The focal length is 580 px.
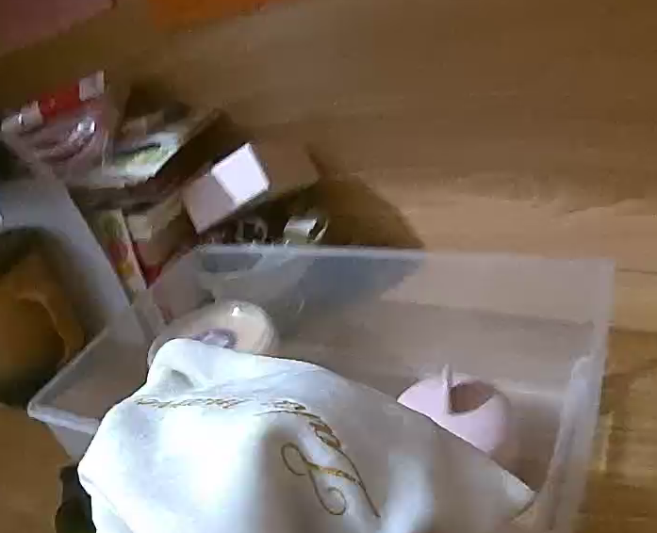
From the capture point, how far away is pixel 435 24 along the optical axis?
0.35 metres

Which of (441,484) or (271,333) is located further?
(271,333)

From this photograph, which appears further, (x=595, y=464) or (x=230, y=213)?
(x=230, y=213)

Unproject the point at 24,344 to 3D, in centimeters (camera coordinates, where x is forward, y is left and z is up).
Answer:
(36.6, 21.2, -4.7)

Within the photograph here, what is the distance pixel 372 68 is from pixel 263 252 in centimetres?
15.1

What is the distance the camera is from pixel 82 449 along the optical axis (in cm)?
25.9

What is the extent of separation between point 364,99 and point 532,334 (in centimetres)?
20.0

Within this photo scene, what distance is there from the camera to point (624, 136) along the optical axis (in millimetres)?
342

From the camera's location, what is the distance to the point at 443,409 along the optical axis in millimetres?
239

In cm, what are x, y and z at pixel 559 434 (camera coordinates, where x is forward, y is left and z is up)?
(26.5, -11.7, -7.7)

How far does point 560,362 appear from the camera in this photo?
0.962 ft

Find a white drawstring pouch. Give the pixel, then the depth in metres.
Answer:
(269, 475), 0.091 metres

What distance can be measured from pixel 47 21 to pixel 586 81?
41.9 cm

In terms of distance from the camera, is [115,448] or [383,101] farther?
[383,101]

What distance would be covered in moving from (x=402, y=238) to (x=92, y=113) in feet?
0.81

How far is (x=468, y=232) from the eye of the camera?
16.57 inches

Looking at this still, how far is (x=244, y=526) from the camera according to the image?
8.3 cm

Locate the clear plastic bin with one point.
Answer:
(410, 263)

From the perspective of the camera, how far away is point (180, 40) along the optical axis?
416mm
